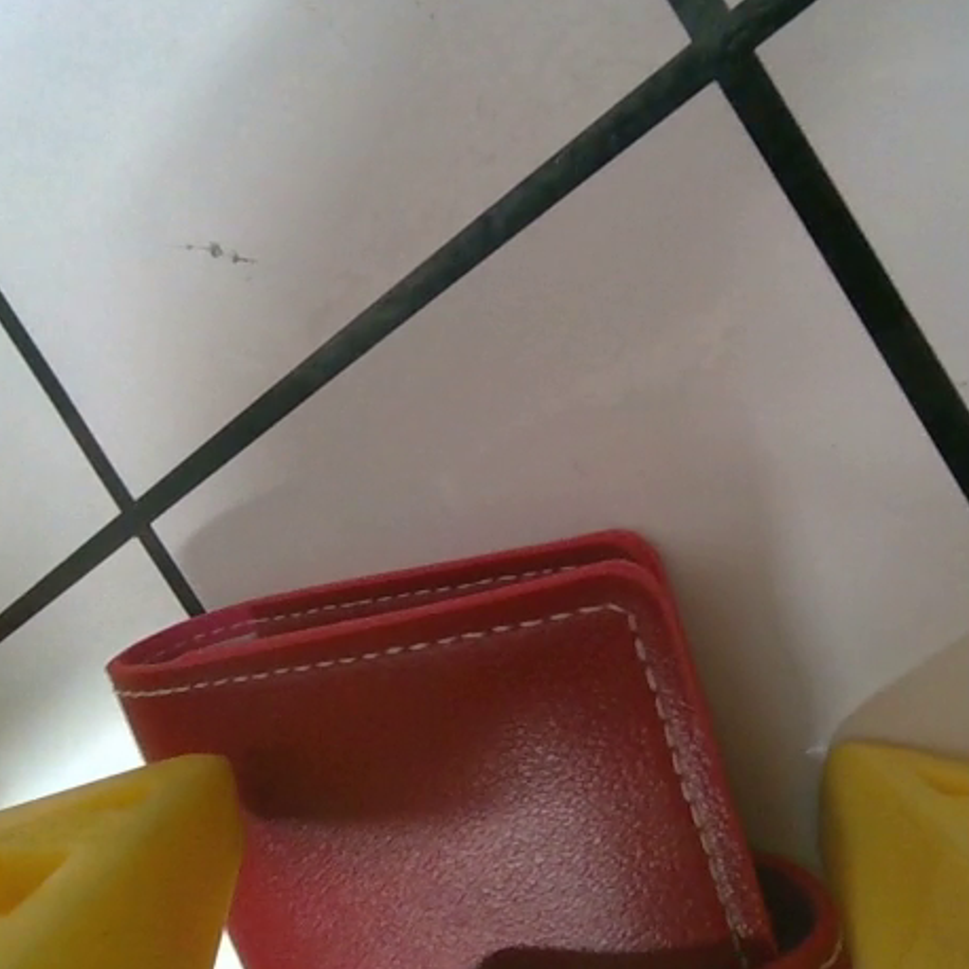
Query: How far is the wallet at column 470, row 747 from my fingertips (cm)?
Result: approx 1.3 centimeters
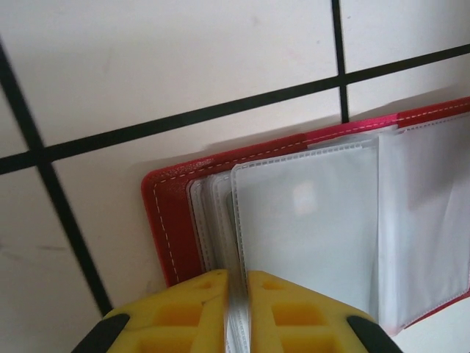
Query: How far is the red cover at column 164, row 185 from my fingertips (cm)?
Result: approx 4.0 centimeters
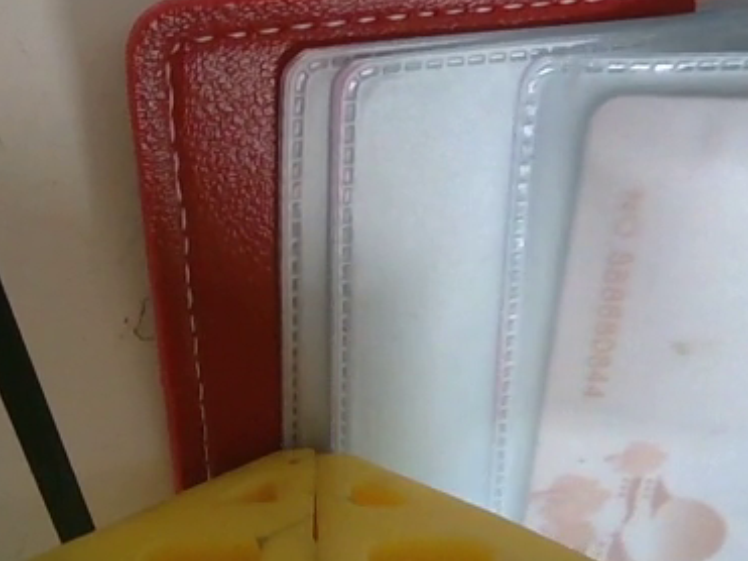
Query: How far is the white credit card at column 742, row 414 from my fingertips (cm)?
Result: approx 5.2 centimeters
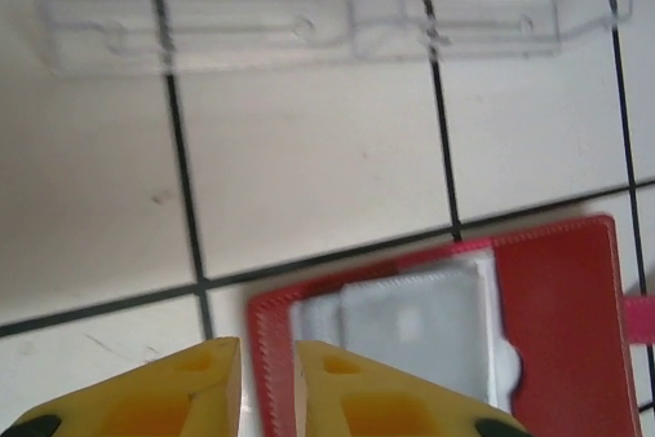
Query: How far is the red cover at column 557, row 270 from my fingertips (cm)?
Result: approx 15.7 centimeters
